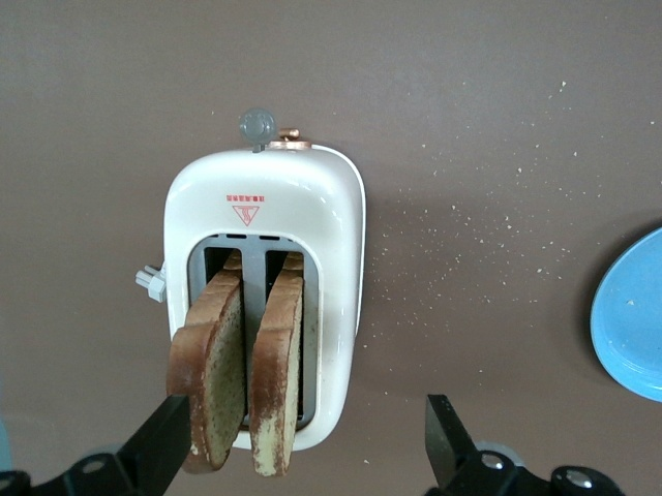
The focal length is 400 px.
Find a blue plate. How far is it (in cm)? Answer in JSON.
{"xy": [626, 314], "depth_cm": 40.2}
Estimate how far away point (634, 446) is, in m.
0.450
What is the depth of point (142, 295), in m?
0.454
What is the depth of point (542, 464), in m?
0.468
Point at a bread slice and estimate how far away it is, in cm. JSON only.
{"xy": [274, 376], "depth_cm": 20.1}
